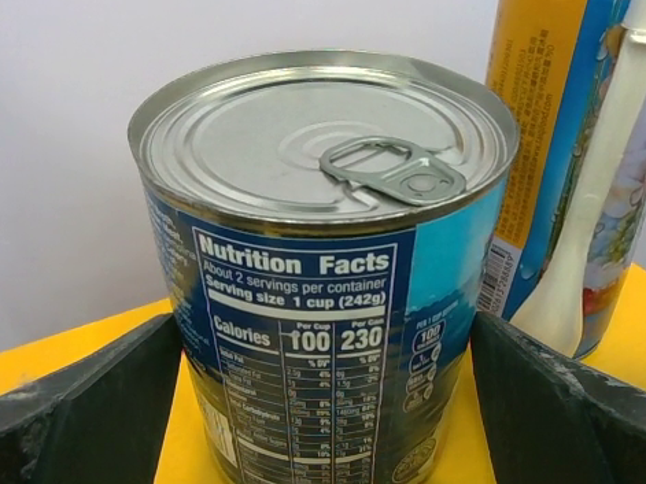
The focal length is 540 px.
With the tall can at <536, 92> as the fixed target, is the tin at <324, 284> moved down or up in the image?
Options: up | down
up
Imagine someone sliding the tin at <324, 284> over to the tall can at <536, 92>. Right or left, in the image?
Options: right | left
right
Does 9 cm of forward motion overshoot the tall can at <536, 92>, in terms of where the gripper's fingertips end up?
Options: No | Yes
Yes
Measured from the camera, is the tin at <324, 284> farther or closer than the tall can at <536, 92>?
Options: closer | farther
closer
